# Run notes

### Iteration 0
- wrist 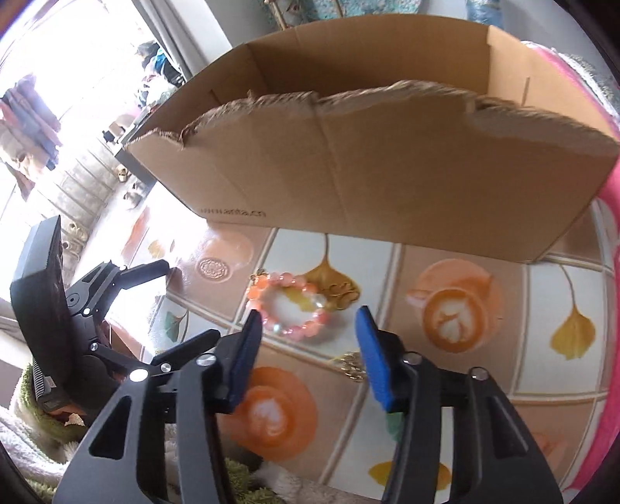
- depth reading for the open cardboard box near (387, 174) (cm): 9.9
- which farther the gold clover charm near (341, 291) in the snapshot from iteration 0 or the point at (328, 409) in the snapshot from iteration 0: gold clover charm near (341, 291) in the snapshot from iteration 0

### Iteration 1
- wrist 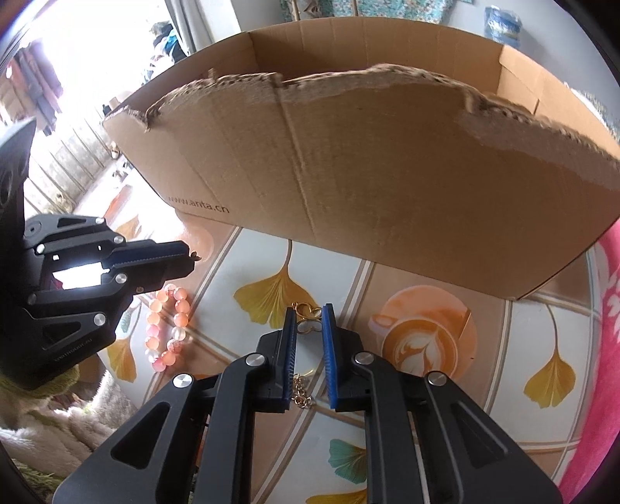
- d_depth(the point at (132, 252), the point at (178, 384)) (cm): 5.3
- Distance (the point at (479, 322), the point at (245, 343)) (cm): 14.0
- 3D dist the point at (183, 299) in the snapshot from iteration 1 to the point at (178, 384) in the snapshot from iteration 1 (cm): 9.5
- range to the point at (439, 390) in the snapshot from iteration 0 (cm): 5.8
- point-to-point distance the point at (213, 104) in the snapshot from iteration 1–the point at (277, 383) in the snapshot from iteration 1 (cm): 10.4
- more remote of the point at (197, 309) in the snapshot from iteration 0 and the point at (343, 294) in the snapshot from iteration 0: point at (197, 309) in the snapshot from iteration 0
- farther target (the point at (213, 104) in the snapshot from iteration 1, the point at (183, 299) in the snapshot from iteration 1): point at (183, 299) in the snapshot from iteration 1
